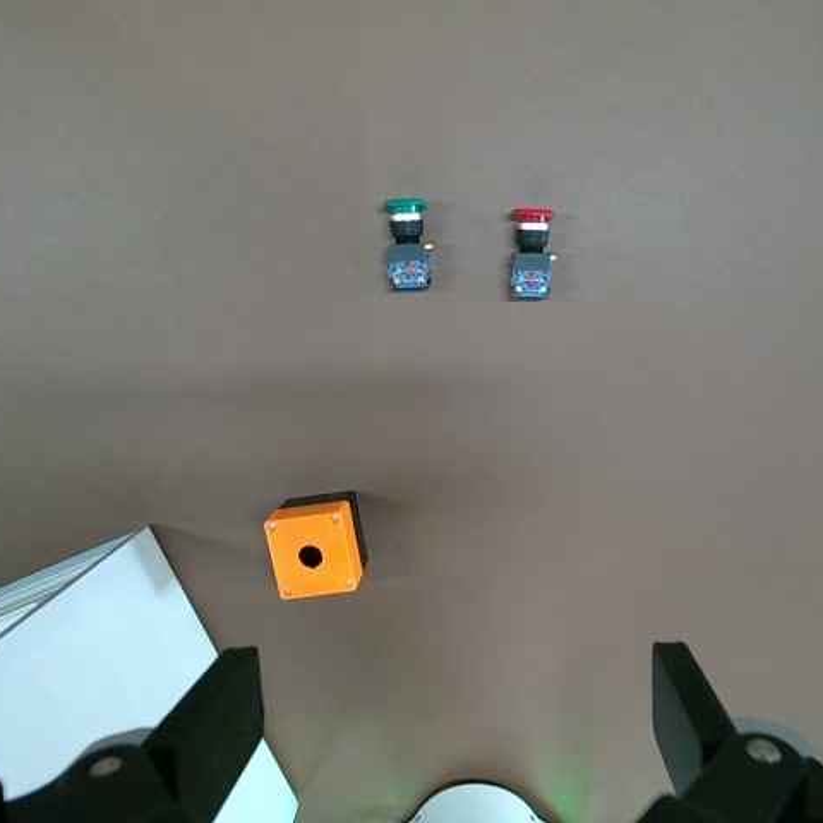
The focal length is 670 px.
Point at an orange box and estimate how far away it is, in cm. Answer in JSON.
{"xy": [316, 535], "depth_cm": 59.6}
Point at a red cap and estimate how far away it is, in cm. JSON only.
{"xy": [525, 215], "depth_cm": 57.5}
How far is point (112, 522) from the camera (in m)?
0.656
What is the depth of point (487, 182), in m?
0.593
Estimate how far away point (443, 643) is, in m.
0.685
